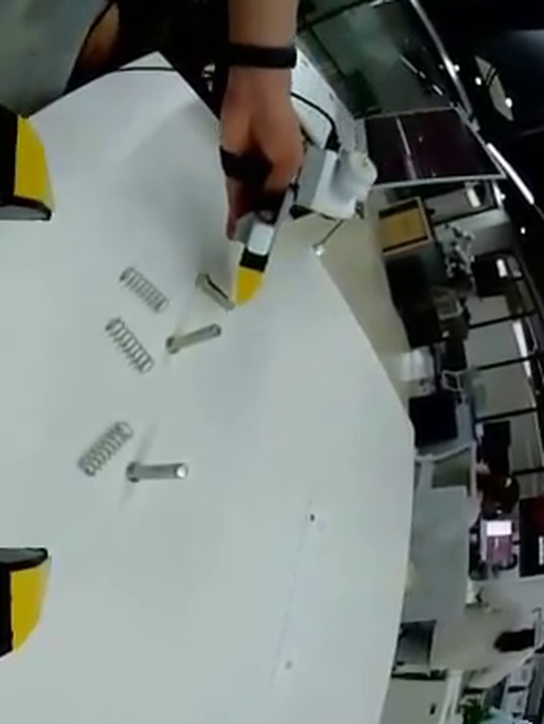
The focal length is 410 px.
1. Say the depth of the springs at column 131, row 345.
About 34.1 cm
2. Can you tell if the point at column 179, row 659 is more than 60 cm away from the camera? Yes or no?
No
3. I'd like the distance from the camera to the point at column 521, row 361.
About 533.3 cm
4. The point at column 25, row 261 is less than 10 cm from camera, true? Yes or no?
No
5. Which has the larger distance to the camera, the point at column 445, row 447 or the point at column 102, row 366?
The point at column 445, row 447
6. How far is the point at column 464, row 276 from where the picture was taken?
About 493.1 cm
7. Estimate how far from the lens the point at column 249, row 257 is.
About 40.7 cm
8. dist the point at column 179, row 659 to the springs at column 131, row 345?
About 29.9 cm
